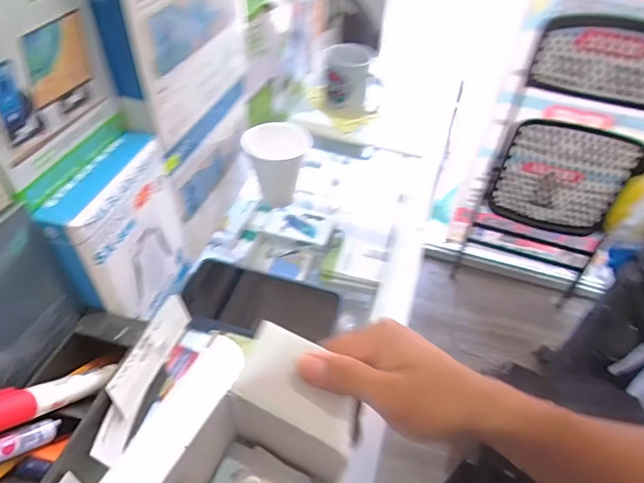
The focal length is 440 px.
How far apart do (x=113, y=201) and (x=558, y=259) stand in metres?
1.766

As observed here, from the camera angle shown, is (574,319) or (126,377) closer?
(126,377)

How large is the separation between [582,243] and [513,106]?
63.4cm

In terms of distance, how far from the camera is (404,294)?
5.793ft

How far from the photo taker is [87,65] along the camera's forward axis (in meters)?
0.313

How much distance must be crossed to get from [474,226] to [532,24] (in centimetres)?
77.6

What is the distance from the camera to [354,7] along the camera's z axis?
0.845 meters

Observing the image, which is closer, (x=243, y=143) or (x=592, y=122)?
(x=243, y=143)

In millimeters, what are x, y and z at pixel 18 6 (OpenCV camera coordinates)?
(-165, -129, 252)

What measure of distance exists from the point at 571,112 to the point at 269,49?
3.995 feet

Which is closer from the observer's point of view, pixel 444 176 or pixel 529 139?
pixel 529 139

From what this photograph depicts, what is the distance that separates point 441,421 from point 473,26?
4.855ft

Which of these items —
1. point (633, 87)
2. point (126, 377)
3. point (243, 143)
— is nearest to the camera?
point (126, 377)

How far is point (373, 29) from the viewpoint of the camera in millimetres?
851

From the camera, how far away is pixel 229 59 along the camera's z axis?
0.465 metres

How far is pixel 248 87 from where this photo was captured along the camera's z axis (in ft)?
1.733

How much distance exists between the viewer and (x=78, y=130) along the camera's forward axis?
31.9 cm

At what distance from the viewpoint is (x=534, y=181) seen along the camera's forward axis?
56.77 inches

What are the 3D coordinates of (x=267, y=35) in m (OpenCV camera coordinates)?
(-0.066, -0.254, 0.543)

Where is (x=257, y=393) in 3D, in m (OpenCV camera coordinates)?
(-0.043, 0.102, 0.297)

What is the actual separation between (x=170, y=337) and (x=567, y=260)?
5.617 ft

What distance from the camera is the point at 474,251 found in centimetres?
182.7

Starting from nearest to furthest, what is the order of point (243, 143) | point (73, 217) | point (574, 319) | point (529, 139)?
point (73, 217)
point (243, 143)
point (529, 139)
point (574, 319)
